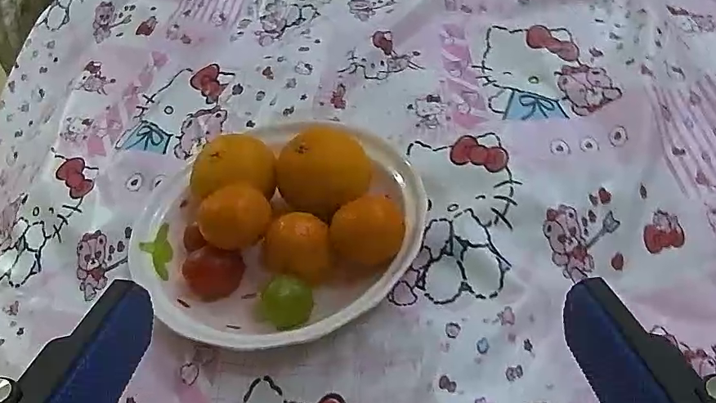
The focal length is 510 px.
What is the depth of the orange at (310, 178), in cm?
33.6
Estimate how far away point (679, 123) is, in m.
0.32
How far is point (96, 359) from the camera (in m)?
0.08
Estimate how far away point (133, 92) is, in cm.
47.3
